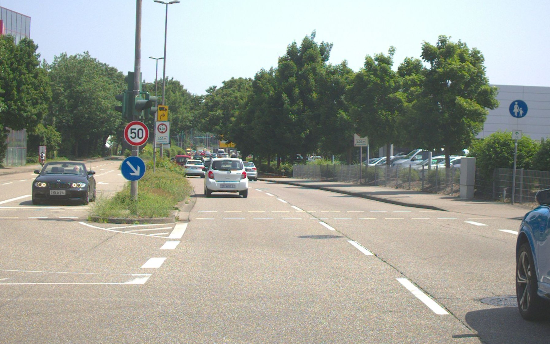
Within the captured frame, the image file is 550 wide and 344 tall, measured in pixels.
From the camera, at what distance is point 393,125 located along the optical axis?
5596cm

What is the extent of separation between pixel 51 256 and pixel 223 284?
4.40 meters

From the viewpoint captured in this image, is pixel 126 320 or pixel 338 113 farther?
pixel 338 113

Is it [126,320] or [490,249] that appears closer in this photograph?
[126,320]

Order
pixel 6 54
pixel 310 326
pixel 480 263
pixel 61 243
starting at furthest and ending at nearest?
pixel 6 54 → pixel 61 243 → pixel 480 263 → pixel 310 326

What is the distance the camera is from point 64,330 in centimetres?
911

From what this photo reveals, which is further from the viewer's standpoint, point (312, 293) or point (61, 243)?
point (61, 243)

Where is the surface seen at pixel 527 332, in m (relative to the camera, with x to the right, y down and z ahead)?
(2.15, 1.36, 9.00)

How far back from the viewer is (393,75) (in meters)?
55.4

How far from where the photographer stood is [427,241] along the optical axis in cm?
1847

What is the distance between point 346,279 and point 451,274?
1.41 m

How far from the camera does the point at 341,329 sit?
361 inches

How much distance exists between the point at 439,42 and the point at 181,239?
1060 inches

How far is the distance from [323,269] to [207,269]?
60.4 inches

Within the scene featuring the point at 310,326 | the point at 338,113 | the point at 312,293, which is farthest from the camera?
the point at 338,113

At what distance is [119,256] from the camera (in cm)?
1573

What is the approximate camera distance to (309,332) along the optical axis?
29.4ft

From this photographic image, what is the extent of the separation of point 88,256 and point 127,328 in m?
6.72

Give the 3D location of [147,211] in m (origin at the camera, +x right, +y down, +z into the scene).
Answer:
(-2.98, 0.91, 24.61)

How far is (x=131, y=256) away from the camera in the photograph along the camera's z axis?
1588 cm

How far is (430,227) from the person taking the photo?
2221cm

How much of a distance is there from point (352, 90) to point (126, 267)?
2156 inches

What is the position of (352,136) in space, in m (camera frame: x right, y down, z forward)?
(4.94, -2.24, 67.24)
